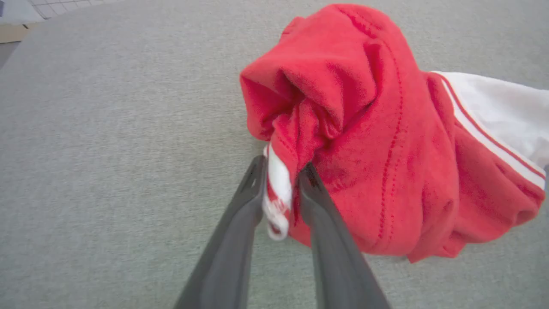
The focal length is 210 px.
the garment seen at <364, 129> depth estimate	9.7 centimetres
which farther the surface at <385, 111> or the surface at <225, 115>	the surface at <225, 115>
the surface at <70, 120> depth from viewpoint	18.3 centimetres
the surface at <473, 267> z distance from camera	14.4 centimetres
distance from camera to the surface at <361, 94>	9.1 centimetres
